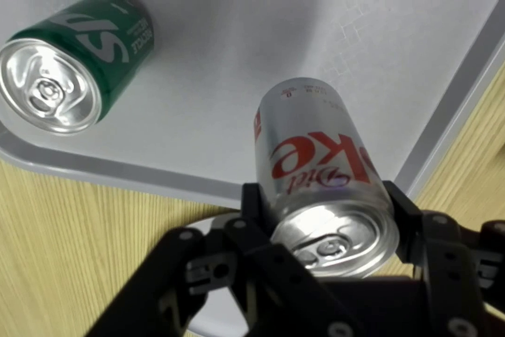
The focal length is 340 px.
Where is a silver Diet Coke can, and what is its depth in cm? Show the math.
Pixel: (317, 164)
Endpoints: (260, 194), (374, 166)
Apparent span = sqrt((374 - 260)^2 + (194 - 166)^2) = 117 px
Physical span ≈ 5.0 cm
Depth = focal length * physical span / apparent span = 340 * 5.0 / 117 = 14.5 cm
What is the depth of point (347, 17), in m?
0.249
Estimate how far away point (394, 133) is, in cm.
30.3
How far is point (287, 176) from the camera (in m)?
0.140
